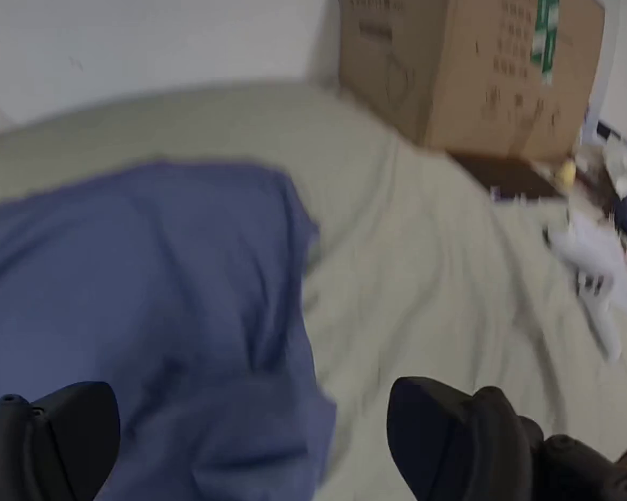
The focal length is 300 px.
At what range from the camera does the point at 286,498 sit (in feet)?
0.52

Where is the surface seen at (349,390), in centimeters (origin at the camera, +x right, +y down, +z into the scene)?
(3.3, 11.3, 23.3)

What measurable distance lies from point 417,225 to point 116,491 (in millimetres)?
420

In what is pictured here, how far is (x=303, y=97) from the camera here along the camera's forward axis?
30.02 inches

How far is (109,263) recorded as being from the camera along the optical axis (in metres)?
0.29

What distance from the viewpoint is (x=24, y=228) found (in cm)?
30.8

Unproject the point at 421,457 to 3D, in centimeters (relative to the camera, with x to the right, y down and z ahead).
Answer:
(3.6, 6.2, 7.8)

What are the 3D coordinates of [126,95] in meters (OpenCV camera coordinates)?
(-0.628, -0.555, 0.832)

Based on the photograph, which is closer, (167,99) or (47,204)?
(47,204)

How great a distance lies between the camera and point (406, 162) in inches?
20.51

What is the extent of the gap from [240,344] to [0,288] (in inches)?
12.64

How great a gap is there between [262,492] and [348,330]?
6.14 inches

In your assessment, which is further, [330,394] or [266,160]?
[266,160]

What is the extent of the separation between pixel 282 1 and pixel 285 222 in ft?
2.87

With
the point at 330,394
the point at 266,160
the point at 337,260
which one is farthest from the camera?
the point at 266,160

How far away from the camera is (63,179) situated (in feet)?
1.36

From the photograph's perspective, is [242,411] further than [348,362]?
No

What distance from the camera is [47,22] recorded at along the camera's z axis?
543mm

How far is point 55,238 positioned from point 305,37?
0.97 m

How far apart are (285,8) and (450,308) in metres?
1.00

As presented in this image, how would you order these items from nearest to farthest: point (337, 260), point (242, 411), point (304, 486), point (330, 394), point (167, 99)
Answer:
point (304, 486) → point (242, 411) → point (330, 394) → point (337, 260) → point (167, 99)

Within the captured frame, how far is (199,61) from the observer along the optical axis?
2.762 feet

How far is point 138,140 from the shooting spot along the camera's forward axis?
20.98 inches
